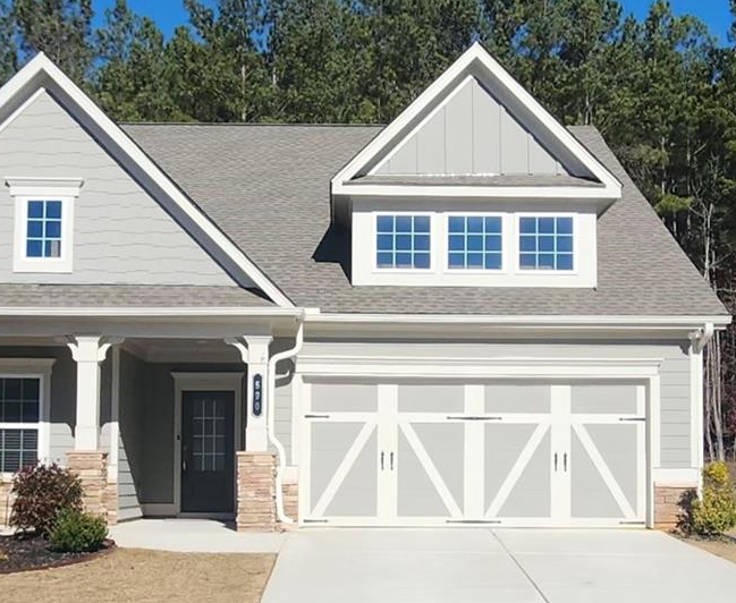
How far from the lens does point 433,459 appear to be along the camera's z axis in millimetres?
18869

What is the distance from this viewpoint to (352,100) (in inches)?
1672

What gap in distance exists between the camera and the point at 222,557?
15.1 m

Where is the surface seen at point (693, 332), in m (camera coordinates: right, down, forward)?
(5.01, 0.48, 19.00)

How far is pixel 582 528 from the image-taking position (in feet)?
61.8

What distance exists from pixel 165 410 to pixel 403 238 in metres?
4.95

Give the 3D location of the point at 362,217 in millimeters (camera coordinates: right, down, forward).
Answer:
(-95, -1369, 19700)

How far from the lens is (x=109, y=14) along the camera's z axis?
1928 inches

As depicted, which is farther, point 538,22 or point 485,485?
point 538,22

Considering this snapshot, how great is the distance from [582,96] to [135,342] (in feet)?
85.1

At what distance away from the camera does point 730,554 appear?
1668cm

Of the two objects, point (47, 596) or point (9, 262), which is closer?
point (47, 596)

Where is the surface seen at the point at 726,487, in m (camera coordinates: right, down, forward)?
(5.39, 2.81, 18.60)

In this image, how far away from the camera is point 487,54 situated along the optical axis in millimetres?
20164

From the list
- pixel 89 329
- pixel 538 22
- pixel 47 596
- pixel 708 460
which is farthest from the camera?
pixel 538 22

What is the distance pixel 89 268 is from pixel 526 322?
671 cm

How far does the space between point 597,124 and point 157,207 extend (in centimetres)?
2590

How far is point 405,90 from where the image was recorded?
43.8 meters

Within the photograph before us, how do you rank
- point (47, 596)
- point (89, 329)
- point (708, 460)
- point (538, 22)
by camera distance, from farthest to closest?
point (538, 22) → point (708, 460) → point (89, 329) → point (47, 596)

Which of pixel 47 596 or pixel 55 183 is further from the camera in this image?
pixel 55 183

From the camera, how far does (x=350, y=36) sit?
1764 inches

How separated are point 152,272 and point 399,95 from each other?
26.3 m

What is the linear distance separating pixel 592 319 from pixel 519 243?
198 cm
